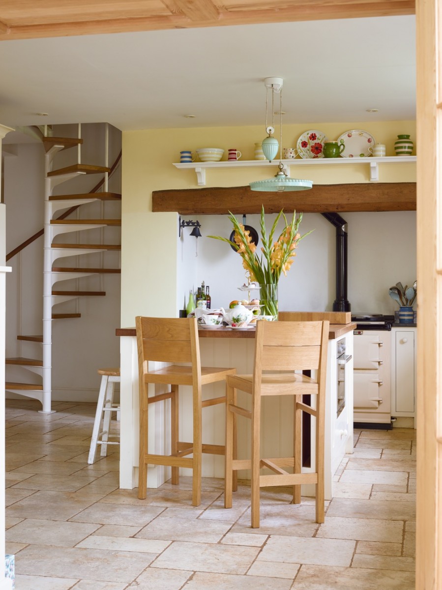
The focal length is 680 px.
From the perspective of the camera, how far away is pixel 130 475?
394 centimetres

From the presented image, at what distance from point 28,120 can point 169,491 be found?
3.70 m

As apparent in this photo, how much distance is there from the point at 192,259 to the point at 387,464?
3.00 metres

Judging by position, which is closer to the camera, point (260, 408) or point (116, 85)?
point (260, 408)

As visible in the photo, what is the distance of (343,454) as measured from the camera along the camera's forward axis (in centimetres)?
470

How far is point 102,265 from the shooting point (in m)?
7.21

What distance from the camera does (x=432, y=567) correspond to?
190 cm

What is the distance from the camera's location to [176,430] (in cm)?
404

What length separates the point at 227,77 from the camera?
4660 millimetres

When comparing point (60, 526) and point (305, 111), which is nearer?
point (60, 526)

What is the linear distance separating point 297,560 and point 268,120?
3990 mm

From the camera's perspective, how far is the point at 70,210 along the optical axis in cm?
720

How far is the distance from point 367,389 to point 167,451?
2.38 meters

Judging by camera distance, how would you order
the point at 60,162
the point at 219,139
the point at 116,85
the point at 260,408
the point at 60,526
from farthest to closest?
the point at 60,162
the point at 219,139
the point at 116,85
the point at 260,408
the point at 60,526

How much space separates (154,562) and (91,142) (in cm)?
521

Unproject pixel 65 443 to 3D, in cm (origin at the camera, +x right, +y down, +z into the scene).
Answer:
(-120, 115, 521)

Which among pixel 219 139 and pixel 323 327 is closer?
pixel 323 327

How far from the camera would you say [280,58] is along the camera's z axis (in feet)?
14.0

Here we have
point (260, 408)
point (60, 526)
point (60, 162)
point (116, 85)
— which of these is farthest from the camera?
point (60, 162)

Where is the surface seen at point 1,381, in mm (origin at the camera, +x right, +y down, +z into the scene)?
(-785, 311, 2418)

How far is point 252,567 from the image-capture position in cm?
281

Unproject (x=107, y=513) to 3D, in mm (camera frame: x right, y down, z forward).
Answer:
(-585, 1130, 3494)

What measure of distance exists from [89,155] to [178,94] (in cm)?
234
